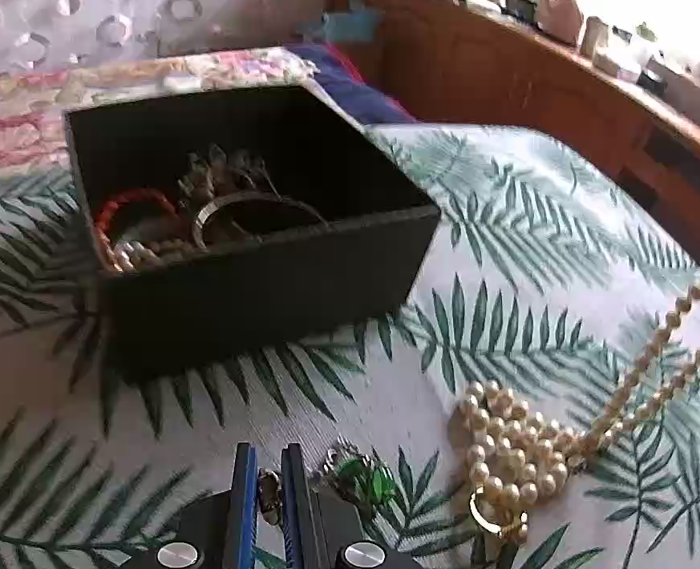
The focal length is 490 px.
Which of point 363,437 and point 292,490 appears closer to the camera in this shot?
point 292,490

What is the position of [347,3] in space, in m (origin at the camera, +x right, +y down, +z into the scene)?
(0.035, -1.206, 1.875)

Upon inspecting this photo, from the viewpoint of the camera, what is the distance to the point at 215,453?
0.15 m

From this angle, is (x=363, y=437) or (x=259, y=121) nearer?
(x=363, y=437)

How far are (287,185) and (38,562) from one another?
21.9cm

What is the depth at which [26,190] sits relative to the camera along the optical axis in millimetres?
235

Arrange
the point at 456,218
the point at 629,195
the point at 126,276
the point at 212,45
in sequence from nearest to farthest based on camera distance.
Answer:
the point at 126,276 < the point at 456,218 < the point at 629,195 < the point at 212,45

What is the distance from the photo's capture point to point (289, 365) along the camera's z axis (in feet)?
0.62

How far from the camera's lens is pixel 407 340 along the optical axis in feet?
0.69

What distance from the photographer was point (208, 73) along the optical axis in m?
1.14

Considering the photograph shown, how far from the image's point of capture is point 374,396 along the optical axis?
187 mm

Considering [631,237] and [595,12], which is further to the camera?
[595,12]

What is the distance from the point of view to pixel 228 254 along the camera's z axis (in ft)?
0.47

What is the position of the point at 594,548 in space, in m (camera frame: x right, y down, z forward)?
(0.101, 0.098, 0.157)

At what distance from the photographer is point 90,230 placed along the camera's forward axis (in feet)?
0.45

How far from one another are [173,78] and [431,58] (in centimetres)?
94.3

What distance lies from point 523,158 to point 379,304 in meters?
0.26

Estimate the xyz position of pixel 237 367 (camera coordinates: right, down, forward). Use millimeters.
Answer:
(-42, 31, 182)

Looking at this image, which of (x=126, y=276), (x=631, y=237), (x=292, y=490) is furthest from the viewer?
(x=631, y=237)

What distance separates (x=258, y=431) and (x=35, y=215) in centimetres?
17.0

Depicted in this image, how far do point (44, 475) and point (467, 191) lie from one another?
29.1 cm

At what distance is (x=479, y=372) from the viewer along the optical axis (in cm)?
20.9

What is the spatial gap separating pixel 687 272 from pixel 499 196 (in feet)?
0.59
